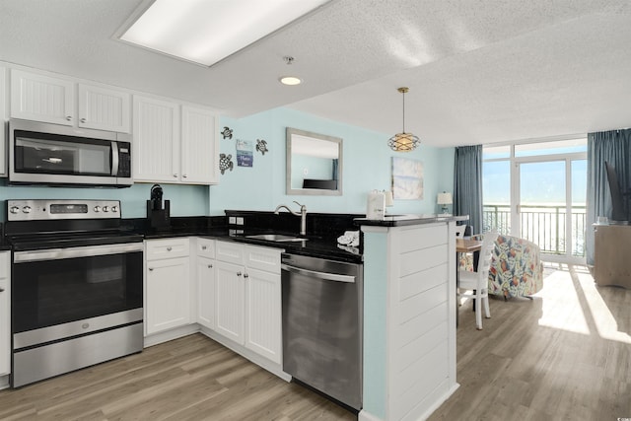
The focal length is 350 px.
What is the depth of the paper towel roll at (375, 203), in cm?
201.4
